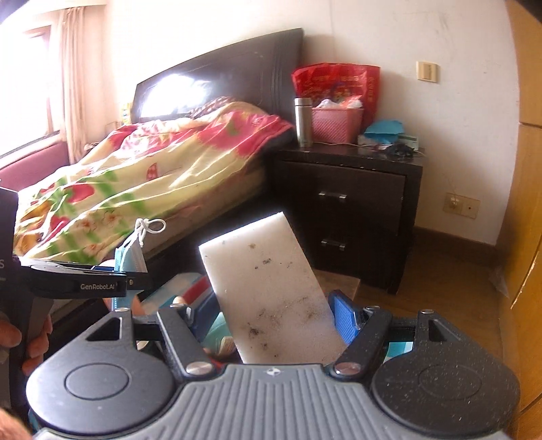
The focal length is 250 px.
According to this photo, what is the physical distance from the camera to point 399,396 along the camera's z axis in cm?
4.3

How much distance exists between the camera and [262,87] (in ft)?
3.354

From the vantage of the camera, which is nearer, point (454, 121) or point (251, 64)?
point (454, 121)

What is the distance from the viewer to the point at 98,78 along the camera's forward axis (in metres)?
1.886

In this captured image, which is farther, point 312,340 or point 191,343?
point 312,340

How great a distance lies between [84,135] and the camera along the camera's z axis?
1958 millimetres

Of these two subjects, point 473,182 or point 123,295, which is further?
point 473,182

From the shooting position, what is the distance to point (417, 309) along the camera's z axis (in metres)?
0.757

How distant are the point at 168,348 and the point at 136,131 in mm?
1468

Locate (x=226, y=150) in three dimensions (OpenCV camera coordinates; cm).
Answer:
(-16.1, -29.5, 83.2)

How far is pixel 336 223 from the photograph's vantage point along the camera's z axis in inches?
32.69

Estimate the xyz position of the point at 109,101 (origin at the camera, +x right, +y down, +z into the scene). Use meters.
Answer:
(-1.778, -1.456, 2.027)

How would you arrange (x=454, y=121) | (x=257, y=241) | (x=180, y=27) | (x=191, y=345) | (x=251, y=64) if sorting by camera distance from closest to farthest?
1. (x=191, y=345)
2. (x=257, y=241)
3. (x=454, y=121)
4. (x=251, y=64)
5. (x=180, y=27)

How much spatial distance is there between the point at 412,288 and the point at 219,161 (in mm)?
831

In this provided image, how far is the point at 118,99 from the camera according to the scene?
1.917 meters

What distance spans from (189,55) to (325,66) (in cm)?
100.6

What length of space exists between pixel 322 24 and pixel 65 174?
1441 millimetres

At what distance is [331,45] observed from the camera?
0.872 m

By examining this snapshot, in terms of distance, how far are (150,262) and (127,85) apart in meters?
2.139

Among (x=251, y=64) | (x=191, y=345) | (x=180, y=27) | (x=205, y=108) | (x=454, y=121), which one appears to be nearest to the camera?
(x=191, y=345)

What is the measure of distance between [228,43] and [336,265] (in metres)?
1.317

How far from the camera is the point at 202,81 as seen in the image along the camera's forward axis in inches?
47.72

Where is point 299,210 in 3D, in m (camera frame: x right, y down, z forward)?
(0.095, -0.088, 0.892)
